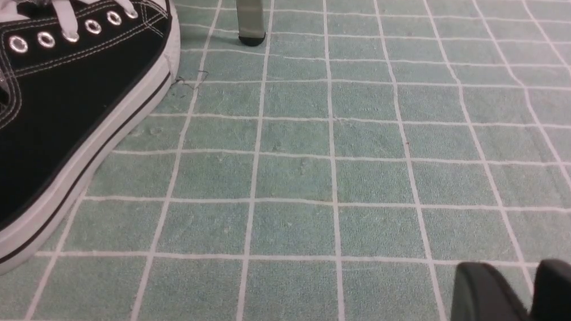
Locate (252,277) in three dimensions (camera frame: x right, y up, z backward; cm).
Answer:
(-1.7, -6.2, -27.0)

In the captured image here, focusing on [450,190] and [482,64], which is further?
[482,64]

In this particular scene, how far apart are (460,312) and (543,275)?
0.068 feet

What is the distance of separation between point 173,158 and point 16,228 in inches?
4.13

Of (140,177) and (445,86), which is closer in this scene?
(140,177)

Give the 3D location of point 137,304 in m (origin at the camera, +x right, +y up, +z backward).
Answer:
(-0.074, -0.072, -0.258)

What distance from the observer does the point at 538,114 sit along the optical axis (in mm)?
381

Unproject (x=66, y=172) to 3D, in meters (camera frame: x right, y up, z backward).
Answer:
(-0.123, -0.007, -0.296)

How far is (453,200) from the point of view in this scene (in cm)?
31.2

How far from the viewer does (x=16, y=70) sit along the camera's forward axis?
0.283m

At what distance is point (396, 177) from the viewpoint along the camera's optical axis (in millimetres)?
328

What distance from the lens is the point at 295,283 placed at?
0.267 m

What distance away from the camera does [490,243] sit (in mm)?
287

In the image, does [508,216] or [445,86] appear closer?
[508,216]

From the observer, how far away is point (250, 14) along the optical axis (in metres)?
0.434

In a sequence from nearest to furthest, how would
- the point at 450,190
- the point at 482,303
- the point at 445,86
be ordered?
the point at 482,303 < the point at 450,190 < the point at 445,86

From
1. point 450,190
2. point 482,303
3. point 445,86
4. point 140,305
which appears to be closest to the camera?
point 482,303

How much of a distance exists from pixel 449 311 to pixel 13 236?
222 mm

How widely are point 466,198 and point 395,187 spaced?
4.4cm

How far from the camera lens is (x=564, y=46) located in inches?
18.04

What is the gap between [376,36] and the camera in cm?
46.7

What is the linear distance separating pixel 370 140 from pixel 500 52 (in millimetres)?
177

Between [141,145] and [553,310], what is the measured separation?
0.298 m
